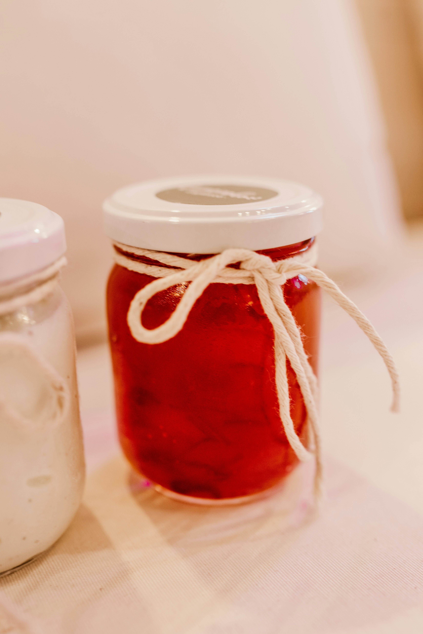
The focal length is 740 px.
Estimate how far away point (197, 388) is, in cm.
23.2
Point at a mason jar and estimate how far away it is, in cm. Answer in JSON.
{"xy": [218, 341], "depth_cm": 22.8}
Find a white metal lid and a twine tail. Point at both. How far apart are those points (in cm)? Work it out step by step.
White metal lid: at (213, 213), depth ≈ 22.0 cm
Twine tail: at (362, 326), depth ≈ 23.7 cm
Difference in the image plane ≈ 5.9 cm
Depth difference = 23.7 - 22.0 = 1.7 cm
Straight-line distance = sqrt(difference in the image plane^2 + depth difference^2) = sqrt(5.9^2 + 1.7^2) = 6.1 cm
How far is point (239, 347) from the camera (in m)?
0.229
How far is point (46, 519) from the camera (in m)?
0.222
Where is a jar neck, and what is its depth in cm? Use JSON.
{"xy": [198, 257], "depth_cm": 22.2}
